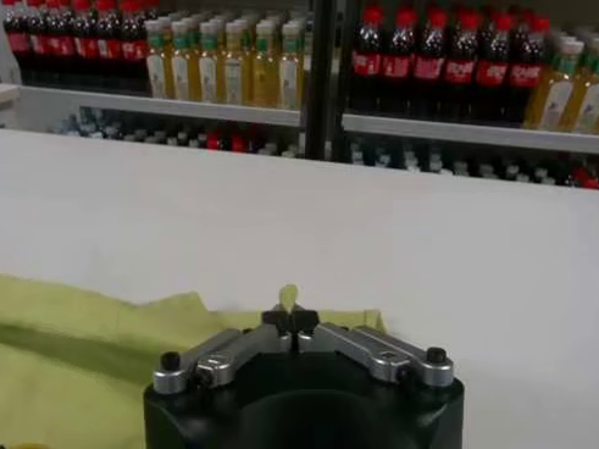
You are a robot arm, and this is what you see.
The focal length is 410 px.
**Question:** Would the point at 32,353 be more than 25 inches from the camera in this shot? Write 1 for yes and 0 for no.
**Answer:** 0

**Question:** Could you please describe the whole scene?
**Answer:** A black and grey gripper is positioned at the bottom of the view, over a white surface on which a yellow-green cloth lies, with a small piece of similarly coloured material visible at the gripper's tips. Behind the surface, shelves hold rows of bottles, including dark drinks with red caps and labels and yellowish drinks with pale labels.

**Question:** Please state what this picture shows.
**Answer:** The picture shows a robotic gripper above a white surface with a yellow-green cloth on it, in front of shelves stocked with bottled drinks.

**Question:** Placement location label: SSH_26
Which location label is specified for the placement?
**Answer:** The label is SSH_26.

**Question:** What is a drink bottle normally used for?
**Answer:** It is normally used for holding and storing a beverage.

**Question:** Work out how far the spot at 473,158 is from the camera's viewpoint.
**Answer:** 47.7 inches.

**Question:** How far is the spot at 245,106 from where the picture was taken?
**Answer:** 41.5 inches.

